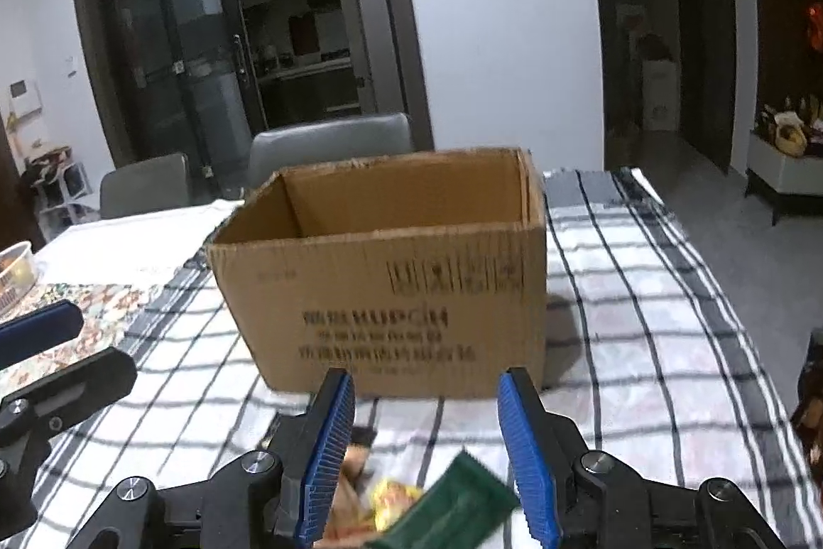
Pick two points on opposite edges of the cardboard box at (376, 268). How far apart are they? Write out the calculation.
Actual size ≈ 20.5 cm
Opposite edges: (375, 158), (378, 394)
Apparent size = √((378 − 375)² + (394 − 158)²) = 236 px
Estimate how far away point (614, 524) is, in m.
0.06
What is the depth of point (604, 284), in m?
0.43
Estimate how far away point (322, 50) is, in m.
3.50
